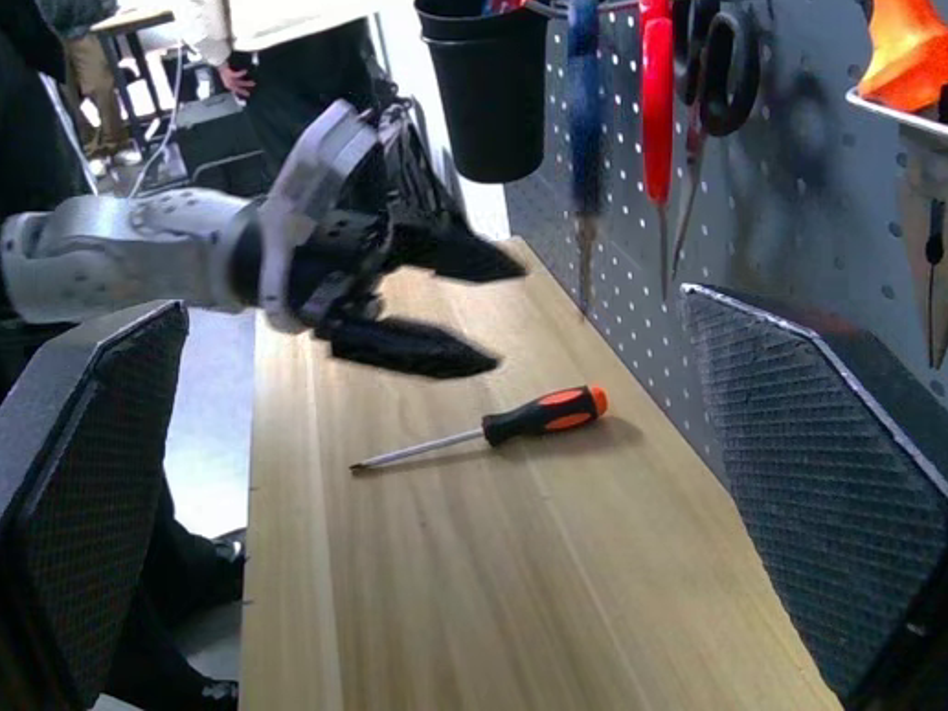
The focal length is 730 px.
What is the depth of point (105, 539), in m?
0.07
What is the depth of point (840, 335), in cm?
7.4
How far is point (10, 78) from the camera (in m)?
0.78
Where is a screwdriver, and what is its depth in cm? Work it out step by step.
Position in the image: (568, 408)
Opposite edges: (355, 463), (606, 400)
Span in pixels = √((606 - 355)² + (463 - 400)²) = 259 px
True span ≈ 17.8 cm
Distance from the camera = focal length · true span / span in pixels = 730 · 17.8 / 259 = 50.2 cm
